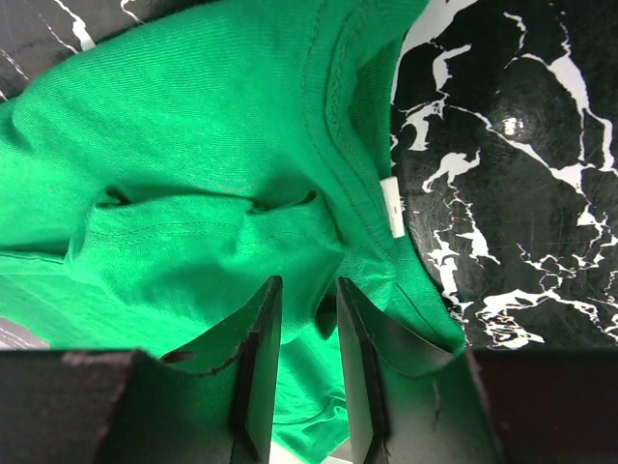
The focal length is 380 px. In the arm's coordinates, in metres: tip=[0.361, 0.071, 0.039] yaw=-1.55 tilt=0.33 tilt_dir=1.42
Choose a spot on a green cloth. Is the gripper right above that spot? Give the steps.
Green cloth: at (200, 157)
Spot straight below the gripper: (315, 267)
Offset right in the image ≈ -0.052 m
Offset up in the image ≈ 0.035 m
Image right, in the arm's axes = (cos(yaw), sin(yaw)) = (cos(-1.55), sin(-1.55)) = (0.021, -1.000)
Image up, in the arm's axes = (-sin(yaw), cos(yaw)) = (1.000, 0.021)
Move = offset right × image right + offset up × image up = -0.052 × (0.021, -1.000) + 0.035 × (1.000, 0.021) = (0.034, 0.053) m
Goal = tip + move = (0.361, 0.071) + (0.034, 0.053) = (0.395, 0.124) m
Length of the move = √(0.034² + 0.053²) = 0.063 m
Lined up (within 0.02 m)? 0.063 ≥ 0.02, so no
